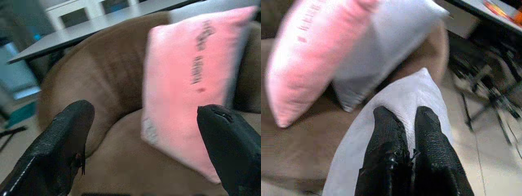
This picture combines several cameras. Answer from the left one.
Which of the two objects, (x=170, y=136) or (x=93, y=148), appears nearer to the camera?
(x=170, y=136)

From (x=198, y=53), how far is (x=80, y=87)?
16.74 inches

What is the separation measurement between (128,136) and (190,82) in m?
0.340

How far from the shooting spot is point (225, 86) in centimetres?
35.1

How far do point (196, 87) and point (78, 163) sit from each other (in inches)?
13.19

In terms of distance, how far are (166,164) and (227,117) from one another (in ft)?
1.498

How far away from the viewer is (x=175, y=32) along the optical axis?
1.308 feet

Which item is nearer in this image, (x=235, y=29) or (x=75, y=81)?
(x=235, y=29)

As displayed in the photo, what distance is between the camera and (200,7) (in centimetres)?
49.3

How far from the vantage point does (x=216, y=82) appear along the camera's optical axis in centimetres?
34.9

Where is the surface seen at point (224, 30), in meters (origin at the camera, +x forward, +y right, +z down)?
(0.326, 0.184, -0.133)

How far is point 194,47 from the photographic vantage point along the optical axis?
35.7 cm

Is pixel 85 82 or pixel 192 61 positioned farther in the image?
pixel 85 82

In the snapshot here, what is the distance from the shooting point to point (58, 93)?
0.564 metres

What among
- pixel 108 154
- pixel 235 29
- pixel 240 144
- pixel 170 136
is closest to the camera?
pixel 240 144

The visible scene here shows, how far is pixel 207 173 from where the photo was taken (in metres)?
0.397

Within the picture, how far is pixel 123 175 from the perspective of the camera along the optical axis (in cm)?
50.1

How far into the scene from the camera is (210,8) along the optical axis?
0.472 m

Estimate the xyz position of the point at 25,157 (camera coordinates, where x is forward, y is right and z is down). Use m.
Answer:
(0.065, -0.041, 0.023)

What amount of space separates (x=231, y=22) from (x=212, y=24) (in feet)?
0.108

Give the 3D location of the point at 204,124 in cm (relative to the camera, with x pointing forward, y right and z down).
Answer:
(9.4, 4.1, 1.5)

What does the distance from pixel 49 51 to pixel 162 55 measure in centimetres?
65.0

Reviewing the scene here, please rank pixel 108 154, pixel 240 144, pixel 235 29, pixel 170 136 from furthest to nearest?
pixel 108 154 → pixel 170 136 → pixel 235 29 → pixel 240 144
